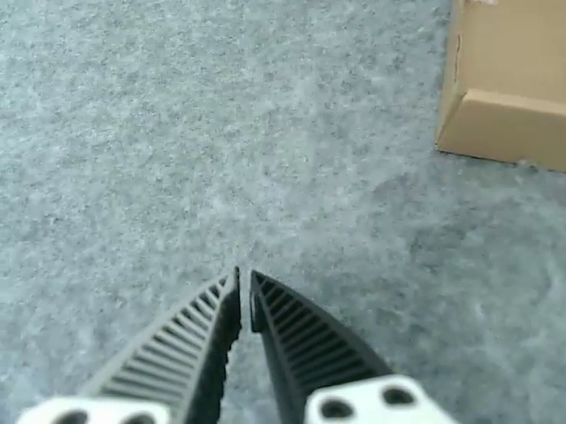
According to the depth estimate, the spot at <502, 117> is 173 millimeters from the camera.
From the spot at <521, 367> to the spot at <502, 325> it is 17 millimeters.
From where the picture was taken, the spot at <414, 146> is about 202 millimeters away.
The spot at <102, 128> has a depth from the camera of 215 millimeters.
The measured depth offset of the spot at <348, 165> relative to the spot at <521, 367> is 35 millimeters.
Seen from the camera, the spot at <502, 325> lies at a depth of 170 millimeters.
